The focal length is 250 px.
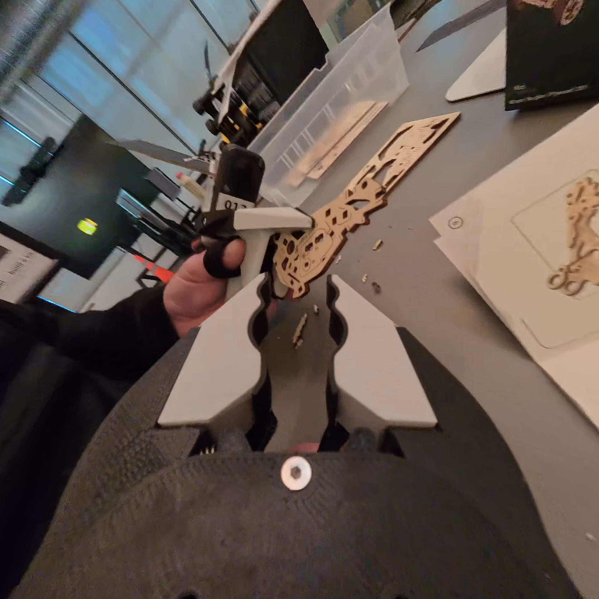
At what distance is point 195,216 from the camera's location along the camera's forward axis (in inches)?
80.54

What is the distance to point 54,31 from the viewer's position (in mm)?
3027

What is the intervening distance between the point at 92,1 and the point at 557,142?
565.7 centimetres

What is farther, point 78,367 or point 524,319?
point 78,367

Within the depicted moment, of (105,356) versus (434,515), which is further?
(105,356)

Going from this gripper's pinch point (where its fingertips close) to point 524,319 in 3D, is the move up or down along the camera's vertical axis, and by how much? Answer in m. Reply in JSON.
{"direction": "down", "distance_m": 0.024}

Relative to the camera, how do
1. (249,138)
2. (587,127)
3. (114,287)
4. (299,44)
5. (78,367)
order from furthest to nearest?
(114,287) > (249,138) > (299,44) > (78,367) > (587,127)

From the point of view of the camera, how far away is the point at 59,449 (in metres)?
0.203

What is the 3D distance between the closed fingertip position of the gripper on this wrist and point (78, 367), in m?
0.285

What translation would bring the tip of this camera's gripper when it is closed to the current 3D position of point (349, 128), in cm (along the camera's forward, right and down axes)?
(25.7, 8.1, -26.3)

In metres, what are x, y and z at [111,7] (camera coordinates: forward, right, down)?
(3.339, -2.493, -3.878)

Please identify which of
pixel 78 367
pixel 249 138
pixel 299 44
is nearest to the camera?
pixel 78 367

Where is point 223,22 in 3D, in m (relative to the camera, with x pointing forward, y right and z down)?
(3.774, -1.141, -4.153)

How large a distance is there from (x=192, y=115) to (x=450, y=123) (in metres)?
5.179

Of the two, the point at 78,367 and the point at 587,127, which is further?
the point at 78,367

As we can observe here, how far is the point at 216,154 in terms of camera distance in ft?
6.199

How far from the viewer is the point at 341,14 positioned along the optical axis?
3.851m

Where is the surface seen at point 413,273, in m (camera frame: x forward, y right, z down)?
(0.199, 0.090, -0.020)

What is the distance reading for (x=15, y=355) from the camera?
23.1 cm

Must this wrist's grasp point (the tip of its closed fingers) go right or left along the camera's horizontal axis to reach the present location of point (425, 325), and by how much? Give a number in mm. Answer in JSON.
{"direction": "right", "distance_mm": 84}

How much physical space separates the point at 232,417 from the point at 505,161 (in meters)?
0.263

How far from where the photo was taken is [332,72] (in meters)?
0.352

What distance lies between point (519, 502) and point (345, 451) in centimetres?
3.4

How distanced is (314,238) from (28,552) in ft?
0.852

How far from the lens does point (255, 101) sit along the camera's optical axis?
0.718 meters

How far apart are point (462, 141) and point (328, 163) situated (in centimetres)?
22.9

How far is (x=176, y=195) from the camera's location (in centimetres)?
269.1
